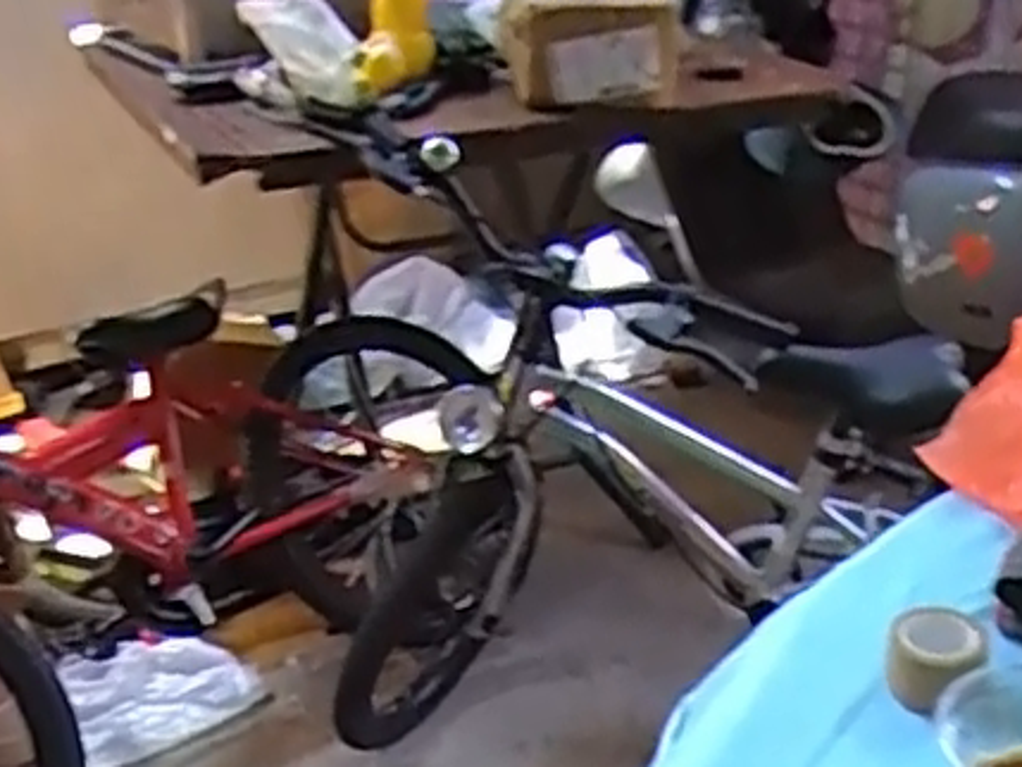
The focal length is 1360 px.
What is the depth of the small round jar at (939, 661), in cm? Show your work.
Edges: (927, 606), (927, 715)
True size: about 4.2 cm
Size in the image = 715 - 606 = 109 px
Depth = focal length * true size / size in the image = 1360 * 4.2 / 109 = 52.4 cm
